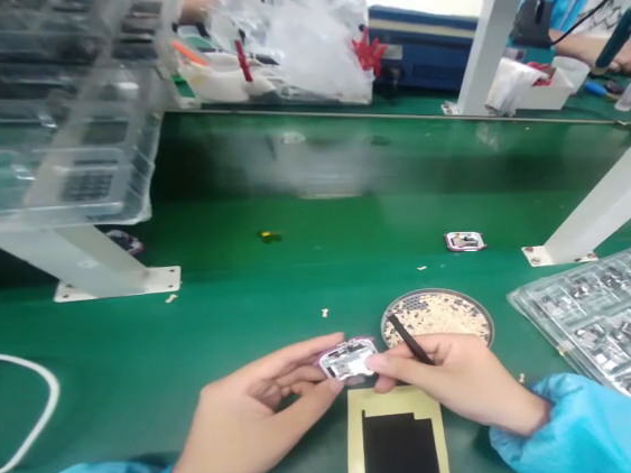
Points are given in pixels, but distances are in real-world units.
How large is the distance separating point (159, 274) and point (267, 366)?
0.228 m

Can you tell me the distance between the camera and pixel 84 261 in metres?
0.356

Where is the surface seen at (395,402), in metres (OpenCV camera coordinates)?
(0.064, 0.192, 0.276)

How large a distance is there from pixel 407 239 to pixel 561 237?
188mm

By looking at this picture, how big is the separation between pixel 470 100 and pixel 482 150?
15.1 cm

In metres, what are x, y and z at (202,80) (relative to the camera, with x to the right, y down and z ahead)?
(-0.143, -0.288, 0.660)

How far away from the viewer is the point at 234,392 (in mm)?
231

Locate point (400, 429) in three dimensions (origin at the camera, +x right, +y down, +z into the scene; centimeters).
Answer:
(6.6, 21.9, 26.1)

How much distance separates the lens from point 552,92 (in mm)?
631

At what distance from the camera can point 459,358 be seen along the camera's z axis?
0.230m

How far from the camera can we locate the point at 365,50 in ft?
2.133

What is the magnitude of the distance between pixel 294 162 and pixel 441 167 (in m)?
0.301

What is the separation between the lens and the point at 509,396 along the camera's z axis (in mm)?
200

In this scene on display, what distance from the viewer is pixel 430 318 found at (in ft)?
1.093

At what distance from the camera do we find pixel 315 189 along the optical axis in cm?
80.0

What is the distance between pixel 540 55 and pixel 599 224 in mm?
601

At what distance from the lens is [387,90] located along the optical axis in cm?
72.5

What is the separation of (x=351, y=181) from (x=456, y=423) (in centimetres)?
65.6
